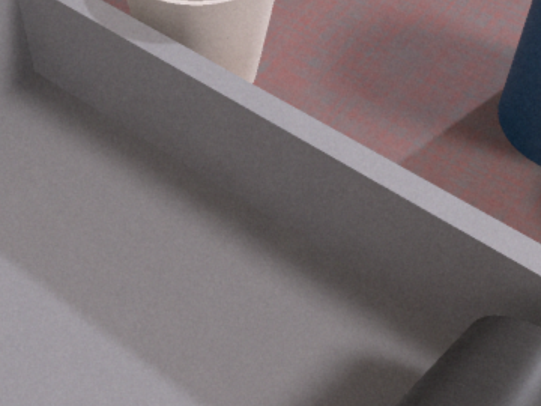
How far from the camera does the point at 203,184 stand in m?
0.49

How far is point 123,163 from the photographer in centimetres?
50.1

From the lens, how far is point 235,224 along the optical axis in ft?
1.58

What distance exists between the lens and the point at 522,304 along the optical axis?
0.41 m

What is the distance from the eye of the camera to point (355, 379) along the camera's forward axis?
437mm
